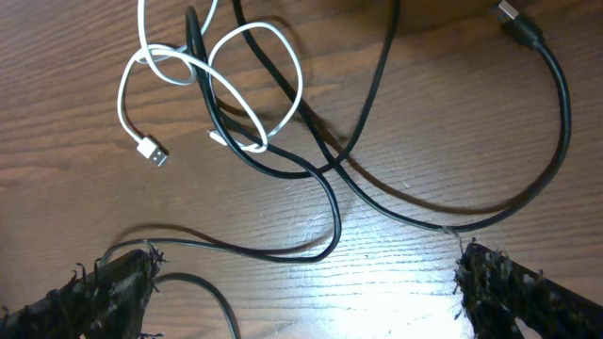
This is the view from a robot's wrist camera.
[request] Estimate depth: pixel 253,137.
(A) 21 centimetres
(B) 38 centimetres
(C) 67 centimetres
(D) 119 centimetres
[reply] (A)
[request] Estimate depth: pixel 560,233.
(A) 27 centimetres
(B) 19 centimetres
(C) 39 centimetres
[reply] (B)
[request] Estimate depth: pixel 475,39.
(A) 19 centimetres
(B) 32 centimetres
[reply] (A)
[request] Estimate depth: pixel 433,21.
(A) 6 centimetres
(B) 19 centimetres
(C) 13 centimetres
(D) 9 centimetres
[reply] (B)
